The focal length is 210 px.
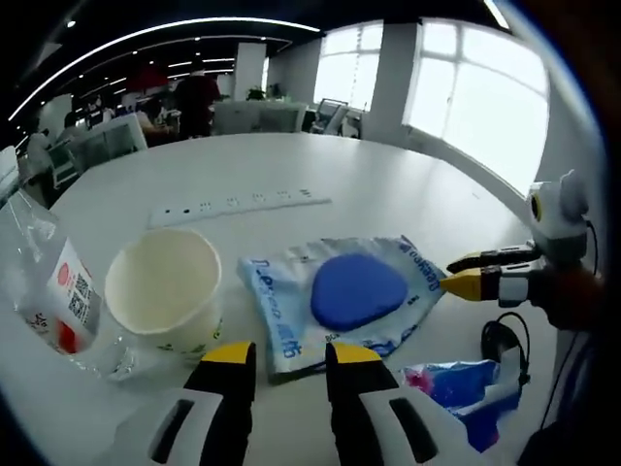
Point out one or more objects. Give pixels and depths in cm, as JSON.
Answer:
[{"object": "bench", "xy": [388, 194], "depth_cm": 37.6}, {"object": "blue-and-white pouch", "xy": [340, 296], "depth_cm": 18.1}]

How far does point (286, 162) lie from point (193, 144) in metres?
0.415

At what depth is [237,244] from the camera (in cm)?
24.4

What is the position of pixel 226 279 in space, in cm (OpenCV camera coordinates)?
(-7.9, 3.4, 20.5)

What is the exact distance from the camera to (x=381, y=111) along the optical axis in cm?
241.5

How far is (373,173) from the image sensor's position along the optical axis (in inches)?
17.88

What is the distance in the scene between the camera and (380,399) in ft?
0.188

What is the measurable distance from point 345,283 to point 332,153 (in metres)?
0.454

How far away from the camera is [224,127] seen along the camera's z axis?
90.6 cm

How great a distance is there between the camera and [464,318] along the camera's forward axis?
0.585ft

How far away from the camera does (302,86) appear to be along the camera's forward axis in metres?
3.785

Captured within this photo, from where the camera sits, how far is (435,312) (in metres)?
0.188

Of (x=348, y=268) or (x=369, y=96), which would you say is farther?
(x=369, y=96)

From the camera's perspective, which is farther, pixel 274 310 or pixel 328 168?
pixel 328 168

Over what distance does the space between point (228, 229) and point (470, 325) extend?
33.4 cm

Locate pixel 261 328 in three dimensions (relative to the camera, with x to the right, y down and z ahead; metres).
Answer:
(-0.036, 0.072, 0.170)

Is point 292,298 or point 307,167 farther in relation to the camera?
point 307,167

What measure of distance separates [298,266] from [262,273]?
39 millimetres
